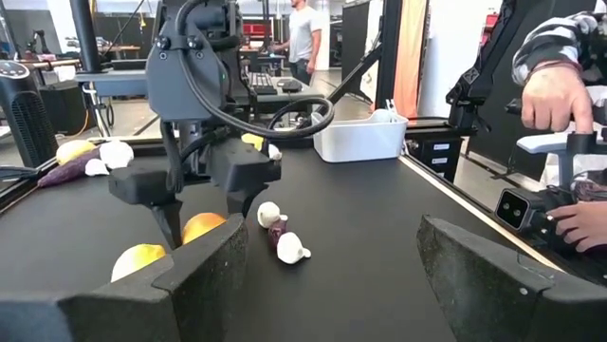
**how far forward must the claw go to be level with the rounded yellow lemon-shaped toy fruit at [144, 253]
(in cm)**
roughly 16.2cm

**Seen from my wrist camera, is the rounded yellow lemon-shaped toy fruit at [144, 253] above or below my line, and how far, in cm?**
12.2cm down

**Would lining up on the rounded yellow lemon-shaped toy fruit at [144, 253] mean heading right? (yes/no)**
no

